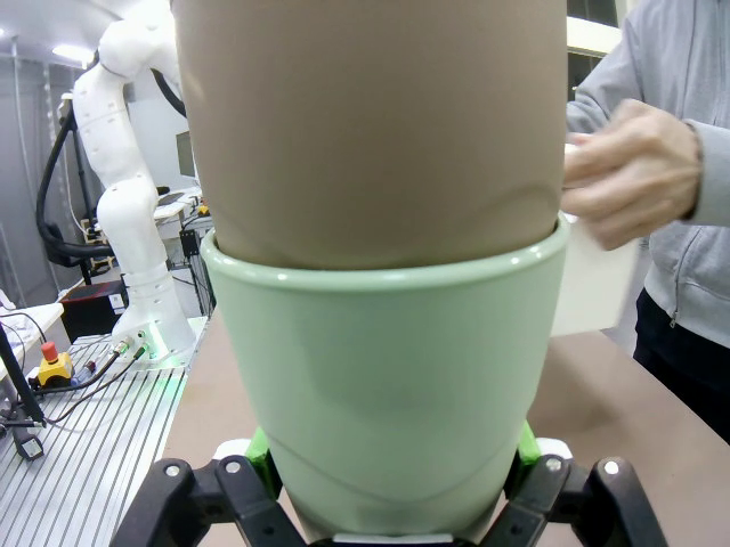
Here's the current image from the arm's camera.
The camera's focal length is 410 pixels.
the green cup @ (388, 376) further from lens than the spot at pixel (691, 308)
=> no
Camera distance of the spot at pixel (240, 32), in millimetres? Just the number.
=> 48
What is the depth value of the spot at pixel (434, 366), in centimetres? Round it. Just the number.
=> 6
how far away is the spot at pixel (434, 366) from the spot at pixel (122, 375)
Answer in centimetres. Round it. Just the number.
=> 94
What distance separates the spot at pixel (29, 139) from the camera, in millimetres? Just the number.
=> 2970
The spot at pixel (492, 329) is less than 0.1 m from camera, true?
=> yes
